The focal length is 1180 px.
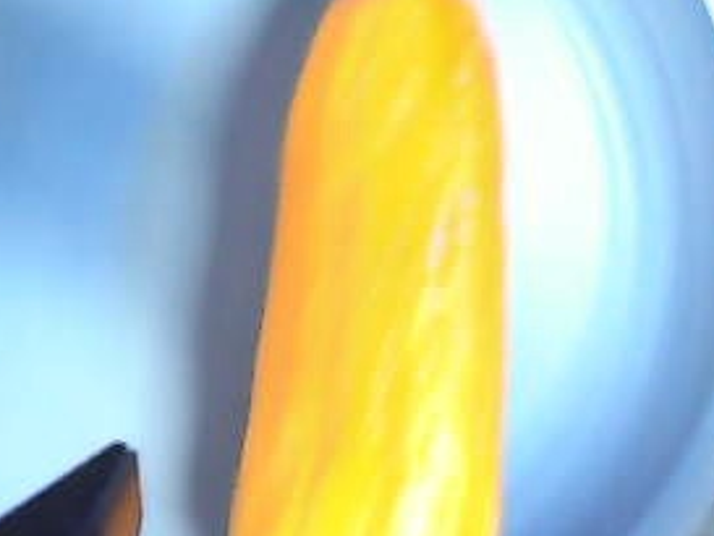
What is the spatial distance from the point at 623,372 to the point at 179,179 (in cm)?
12.6

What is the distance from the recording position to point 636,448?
310mm

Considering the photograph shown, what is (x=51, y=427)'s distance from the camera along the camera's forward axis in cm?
24.9

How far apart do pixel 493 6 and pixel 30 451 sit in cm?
14.7

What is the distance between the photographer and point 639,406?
0.309 m

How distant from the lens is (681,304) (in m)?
0.314

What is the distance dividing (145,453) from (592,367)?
0.115m

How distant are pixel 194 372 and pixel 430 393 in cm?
5.7

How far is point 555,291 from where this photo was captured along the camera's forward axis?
295 mm

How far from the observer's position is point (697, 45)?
30.6cm

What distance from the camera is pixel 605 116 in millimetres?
304

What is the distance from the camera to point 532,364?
0.957 ft

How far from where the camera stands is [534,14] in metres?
0.294

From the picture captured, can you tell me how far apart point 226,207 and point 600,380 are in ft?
0.356

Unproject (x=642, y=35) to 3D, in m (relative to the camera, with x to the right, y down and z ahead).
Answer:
(0.074, -0.060, 0.301)

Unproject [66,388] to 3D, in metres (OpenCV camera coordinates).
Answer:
(-0.059, 0.024, 0.251)

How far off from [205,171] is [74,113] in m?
0.030

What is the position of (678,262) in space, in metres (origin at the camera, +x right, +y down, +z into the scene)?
(0.086, -0.001, 0.313)
